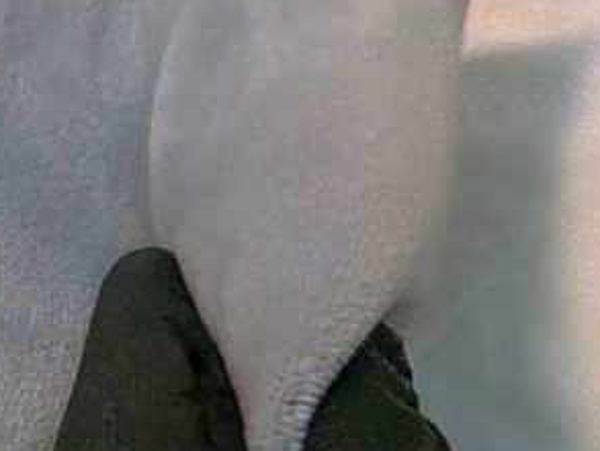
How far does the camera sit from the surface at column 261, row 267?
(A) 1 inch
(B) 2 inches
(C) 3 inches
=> (C)
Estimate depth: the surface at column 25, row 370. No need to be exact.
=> 4 inches
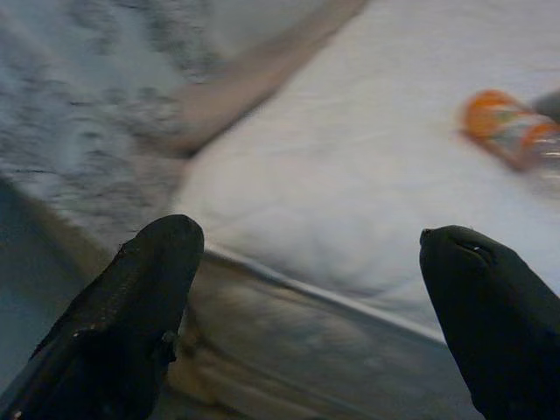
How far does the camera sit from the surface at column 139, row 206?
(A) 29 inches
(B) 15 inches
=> (B)
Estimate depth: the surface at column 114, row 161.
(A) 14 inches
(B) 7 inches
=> (A)
